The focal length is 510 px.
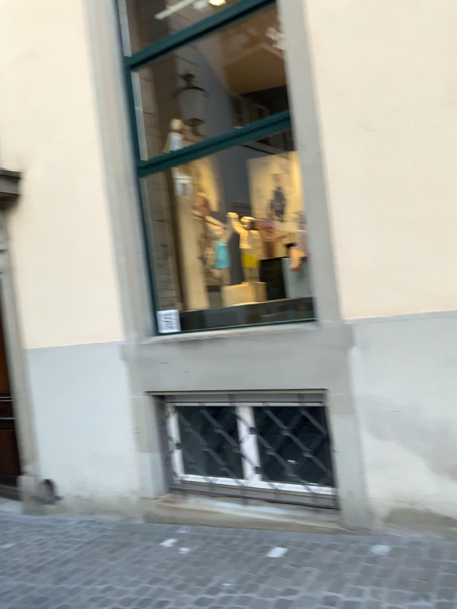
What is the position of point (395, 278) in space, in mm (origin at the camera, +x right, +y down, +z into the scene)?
(952, -111, 2885)

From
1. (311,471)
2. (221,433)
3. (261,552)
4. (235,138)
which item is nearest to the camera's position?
(261,552)

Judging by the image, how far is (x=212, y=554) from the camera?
319 centimetres

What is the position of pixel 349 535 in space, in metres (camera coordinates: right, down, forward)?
(0.74, 1.43, 3.06)

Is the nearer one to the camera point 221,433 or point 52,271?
point 221,433

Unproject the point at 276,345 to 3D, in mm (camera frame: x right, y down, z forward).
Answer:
(320, 310, 3344)

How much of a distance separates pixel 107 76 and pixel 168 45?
562 millimetres

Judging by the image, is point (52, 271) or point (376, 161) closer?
point (376, 161)

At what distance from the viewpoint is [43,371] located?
4.71 metres

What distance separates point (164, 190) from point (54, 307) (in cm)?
144

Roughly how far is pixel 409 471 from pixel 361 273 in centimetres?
115

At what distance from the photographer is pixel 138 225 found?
3994 millimetres

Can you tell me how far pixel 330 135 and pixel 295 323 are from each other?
149 cm

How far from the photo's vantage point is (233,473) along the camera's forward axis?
373cm

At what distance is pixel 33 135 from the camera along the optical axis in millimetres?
4613

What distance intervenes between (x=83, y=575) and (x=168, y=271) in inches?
96.0

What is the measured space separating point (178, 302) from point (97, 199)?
1.11 meters

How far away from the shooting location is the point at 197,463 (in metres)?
3.97

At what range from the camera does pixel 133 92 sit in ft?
13.3

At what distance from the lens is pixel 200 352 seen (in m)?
3.69

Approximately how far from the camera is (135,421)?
407 centimetres

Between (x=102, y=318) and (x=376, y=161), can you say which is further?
(x=102, y=318)

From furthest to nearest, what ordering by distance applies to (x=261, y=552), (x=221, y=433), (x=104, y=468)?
(x=104, y=468), (x=221, y=433), (x=261, y=552)
